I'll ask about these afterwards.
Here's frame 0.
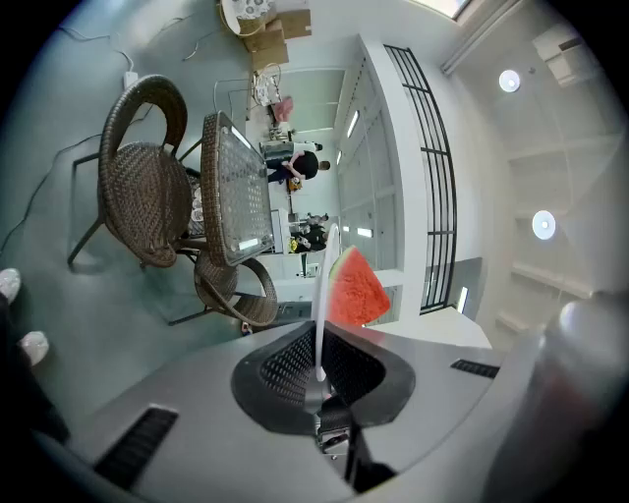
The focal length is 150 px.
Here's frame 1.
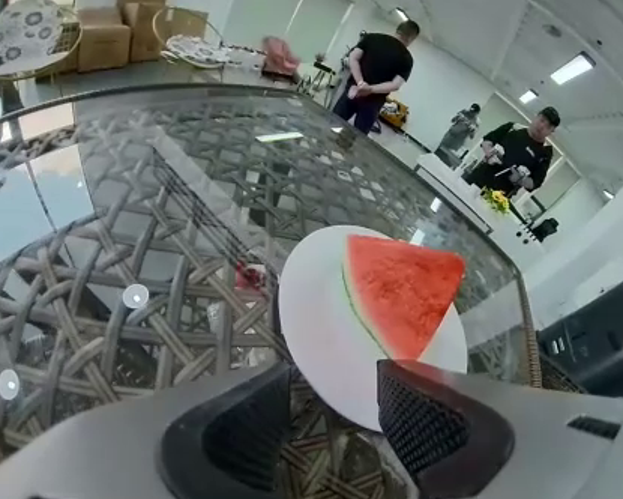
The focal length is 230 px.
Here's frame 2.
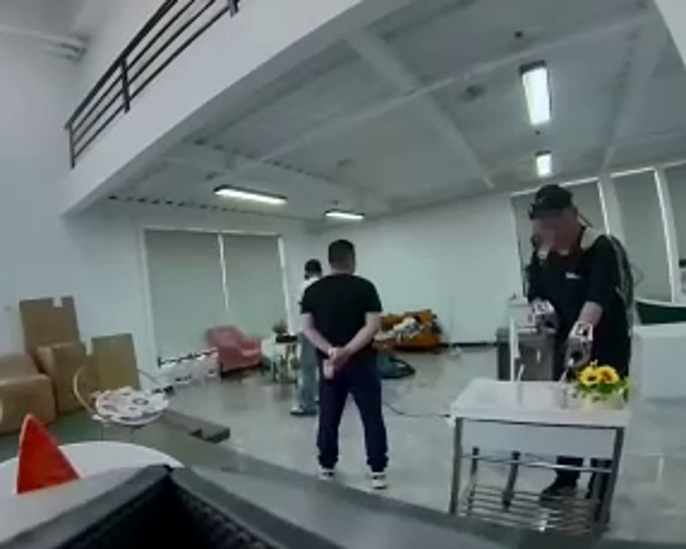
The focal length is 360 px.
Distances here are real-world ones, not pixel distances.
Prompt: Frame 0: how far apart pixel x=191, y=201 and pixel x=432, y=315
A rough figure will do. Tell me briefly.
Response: roughly 3.5 m

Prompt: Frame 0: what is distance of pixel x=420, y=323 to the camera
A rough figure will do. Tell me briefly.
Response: Roughly 2.1 m from the viewpoint.

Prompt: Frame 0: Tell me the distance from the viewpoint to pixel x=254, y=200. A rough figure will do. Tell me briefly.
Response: The camera is 0.7 m from pixel x=254, y=200.

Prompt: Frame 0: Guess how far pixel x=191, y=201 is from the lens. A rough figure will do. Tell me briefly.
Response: Looks like 0.5 m.

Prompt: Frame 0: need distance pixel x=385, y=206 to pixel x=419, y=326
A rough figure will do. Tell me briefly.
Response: Looks like 2.3 m.

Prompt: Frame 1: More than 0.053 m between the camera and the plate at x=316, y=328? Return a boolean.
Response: true

